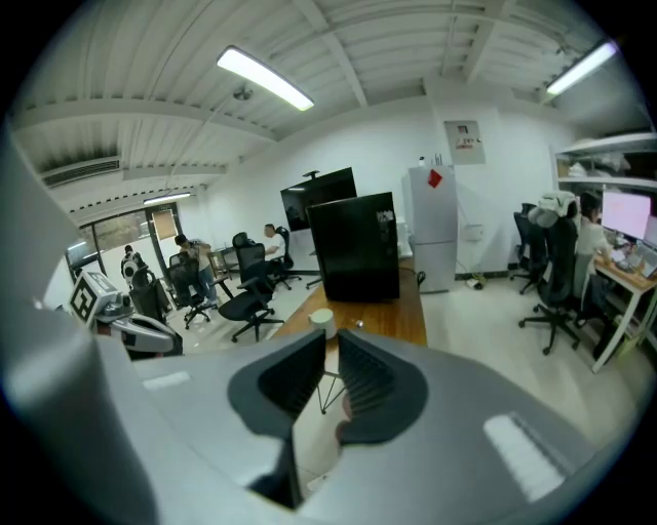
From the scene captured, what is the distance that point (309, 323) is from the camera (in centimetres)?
64.9

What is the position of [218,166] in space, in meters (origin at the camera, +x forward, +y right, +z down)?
(2.922, -2.706, -2.205)

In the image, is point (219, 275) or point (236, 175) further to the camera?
point (219, 275)

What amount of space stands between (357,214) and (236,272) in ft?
14.563

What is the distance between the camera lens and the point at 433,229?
4.828 ft

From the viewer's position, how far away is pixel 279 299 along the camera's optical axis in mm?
2315

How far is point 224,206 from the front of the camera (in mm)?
3535

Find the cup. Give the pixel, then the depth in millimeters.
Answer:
[320, 320], 521 millimeters

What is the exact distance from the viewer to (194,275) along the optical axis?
1973 mm

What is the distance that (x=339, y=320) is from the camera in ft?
2.081

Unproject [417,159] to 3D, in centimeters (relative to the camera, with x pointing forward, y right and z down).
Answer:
(164.1, 112.7, -127.3)

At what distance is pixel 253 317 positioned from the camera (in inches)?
63.97

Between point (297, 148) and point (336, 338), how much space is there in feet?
9.469

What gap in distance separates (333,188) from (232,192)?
286.3 cm

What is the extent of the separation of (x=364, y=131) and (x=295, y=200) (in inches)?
57.15

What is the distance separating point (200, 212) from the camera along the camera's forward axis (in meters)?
3.890

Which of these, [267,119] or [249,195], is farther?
[249,195]
